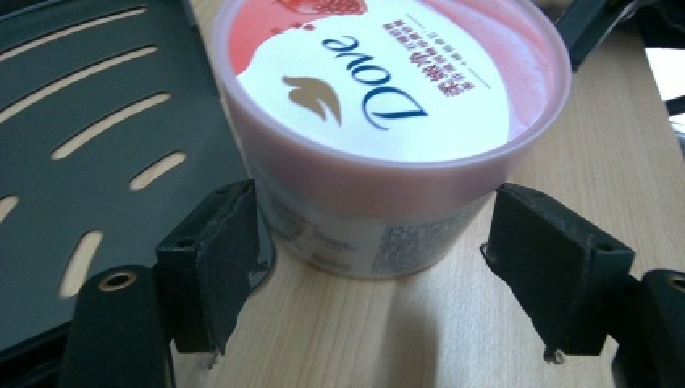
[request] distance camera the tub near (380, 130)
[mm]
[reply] That's 80 mm.
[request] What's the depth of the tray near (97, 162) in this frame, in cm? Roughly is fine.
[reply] Looks like 15 cm.
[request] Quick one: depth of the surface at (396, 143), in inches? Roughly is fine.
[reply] 3 in, roughly.
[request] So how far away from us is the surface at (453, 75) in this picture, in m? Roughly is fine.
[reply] The camera is 0.09 m from the surface at (453, 75).
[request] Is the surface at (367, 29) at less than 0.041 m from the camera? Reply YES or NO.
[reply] NO
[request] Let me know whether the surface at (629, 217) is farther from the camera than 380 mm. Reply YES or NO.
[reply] NO
